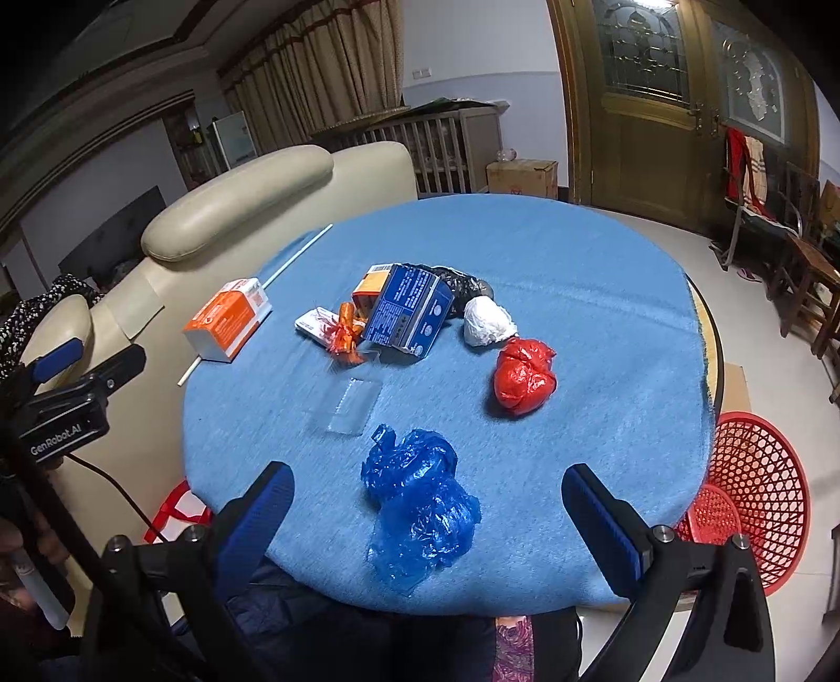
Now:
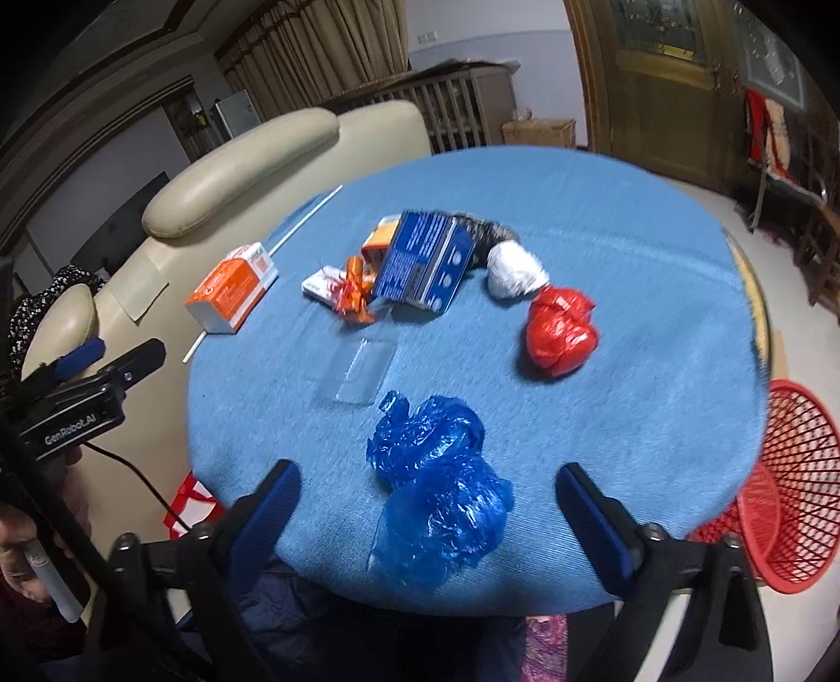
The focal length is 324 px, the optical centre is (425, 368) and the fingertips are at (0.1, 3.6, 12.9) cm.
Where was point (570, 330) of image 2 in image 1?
[532, 377]
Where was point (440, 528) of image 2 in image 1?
[421, 533]
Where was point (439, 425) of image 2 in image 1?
[420, 452]
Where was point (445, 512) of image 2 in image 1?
[425, 521]
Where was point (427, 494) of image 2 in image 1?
[410, 507]
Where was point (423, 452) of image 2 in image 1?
[408, 473]
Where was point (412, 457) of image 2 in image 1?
[399, 477]
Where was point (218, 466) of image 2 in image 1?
[215, 486]
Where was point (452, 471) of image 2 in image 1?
[430, 489]
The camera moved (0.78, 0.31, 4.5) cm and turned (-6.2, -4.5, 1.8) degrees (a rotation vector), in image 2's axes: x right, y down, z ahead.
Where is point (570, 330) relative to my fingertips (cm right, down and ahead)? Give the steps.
Same point in image 1: (532, 377)
Lens distortion: too large to triangulate
Depth by eye ≈ 21.1 cm
Right of the camera ≈ 10.3 cm
Down from the camera ≈ -2.6 cm
Offset = (right, down, depth) - fingertips = (10.3, -2.6, 21.1) - (0.1, 3.6, 12.9) = (10.2, -6.2, 8.2) cm
Between the fingers? no
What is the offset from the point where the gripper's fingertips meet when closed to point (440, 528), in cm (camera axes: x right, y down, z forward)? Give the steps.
Same point in image 1: (421, 533)
Lens distortion: too large to triangulate
Depth by eye ≈ 14.0 cm
Right of the camera ≈ 0.7 cm
Down from the camera ≈ 7.6 cm
Offset = (right, down, depth) - fingertips = (0.7, 7.6, 14.0) - (0.1, 3.6, 12.9) = (0.6, 4.0, 1.1) cm
Between the fingers? no
